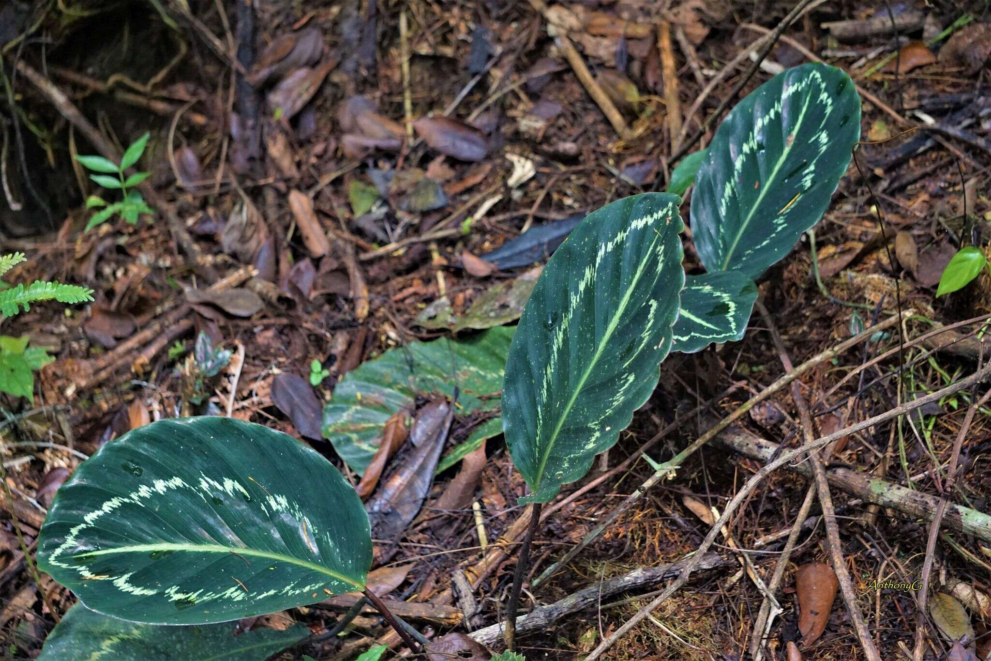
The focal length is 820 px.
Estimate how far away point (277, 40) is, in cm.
87.4
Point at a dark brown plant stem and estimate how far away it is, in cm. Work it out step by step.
Position in the image: (519, 580)
Edges: (507, 647), (535, 502)
Apparent span = √((535 - 507)² + (647 - 502)²) = 148 px
True span ≈ 8.4 cm
Distance = focal length × true span / apparent span = 820 × 8.4 / 148 = 46.5 cm
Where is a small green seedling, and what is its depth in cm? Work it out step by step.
Position in the image: (117, 183)
Edges: (104, 222), (136, 140)
Apparent span = √((136 - 104)² + (222 - 140)²) = 88 px
True span ≈ 8.4 cm
Distance = focal length × true span / apparent span = 820 × 8.4 / 88 = 78.3 cm
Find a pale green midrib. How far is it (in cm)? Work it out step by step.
Position in the image: (228, 549)
Edges: (77, 553), (363, 583)
Apparent span = √((363 - 77)² + (583 - 553)²) = 288 px
True span ≈ 16.0 cm
Distance = focal length × true span / apparent span = 820 × 16.0 / 288 = 45.6 cm
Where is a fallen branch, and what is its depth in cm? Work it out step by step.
Position in the image: (594, 597)
Edges: (473, 638), (729, 559)
Apparent span = √((729 - 473)² + (638 - 559)²) = 268 px
True span ≈ 16.0 cm
Distance = focal length × true span / apparent span = 820 × 16.0 / 268 = 49.0 cm
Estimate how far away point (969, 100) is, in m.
0.648
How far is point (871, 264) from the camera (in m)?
0.606
